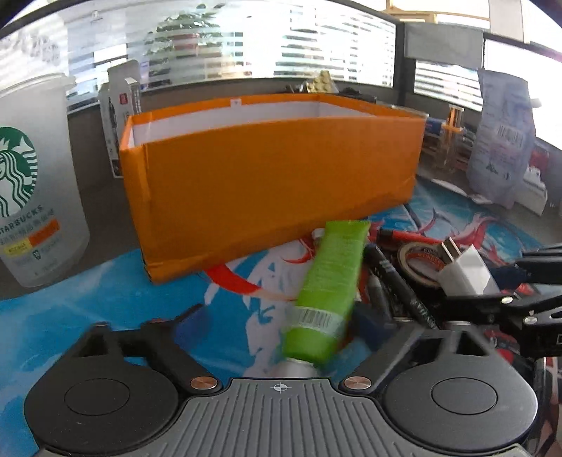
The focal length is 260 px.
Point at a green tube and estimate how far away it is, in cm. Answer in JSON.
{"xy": [325, 302], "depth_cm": 14.3}
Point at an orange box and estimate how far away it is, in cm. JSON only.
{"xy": [225, 180], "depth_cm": 16.0}
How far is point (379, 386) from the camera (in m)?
0.059
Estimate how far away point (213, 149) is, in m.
0.146
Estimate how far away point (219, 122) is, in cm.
31.3
